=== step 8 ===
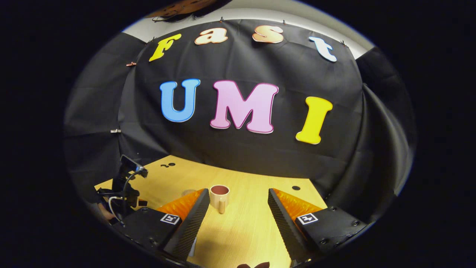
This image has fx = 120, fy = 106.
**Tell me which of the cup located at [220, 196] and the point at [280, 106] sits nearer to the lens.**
The cup located at [220, 196].

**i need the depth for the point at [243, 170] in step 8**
774 mm.

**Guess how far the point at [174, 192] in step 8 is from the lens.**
463 mm.

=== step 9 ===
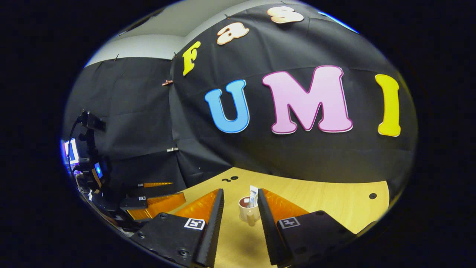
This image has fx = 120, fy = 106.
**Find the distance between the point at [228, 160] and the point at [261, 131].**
424 mm.

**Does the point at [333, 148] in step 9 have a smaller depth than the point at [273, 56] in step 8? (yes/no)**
Yes.

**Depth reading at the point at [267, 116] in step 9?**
526 mm.

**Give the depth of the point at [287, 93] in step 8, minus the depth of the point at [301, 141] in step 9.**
95 mm.

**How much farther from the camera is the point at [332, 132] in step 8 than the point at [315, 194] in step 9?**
142 mm.

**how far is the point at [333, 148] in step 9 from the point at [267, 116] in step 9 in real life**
338 mm.

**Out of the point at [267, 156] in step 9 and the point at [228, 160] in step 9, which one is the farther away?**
The point at [228, 160] in step 9.

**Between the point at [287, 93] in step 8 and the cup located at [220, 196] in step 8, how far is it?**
636 mm.

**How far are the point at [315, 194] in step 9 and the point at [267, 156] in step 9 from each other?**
348 mm.

